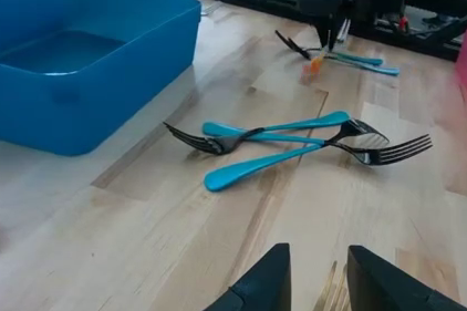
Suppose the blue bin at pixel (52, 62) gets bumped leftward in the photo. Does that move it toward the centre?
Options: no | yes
no
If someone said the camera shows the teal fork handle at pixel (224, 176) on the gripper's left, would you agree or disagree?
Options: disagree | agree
agree
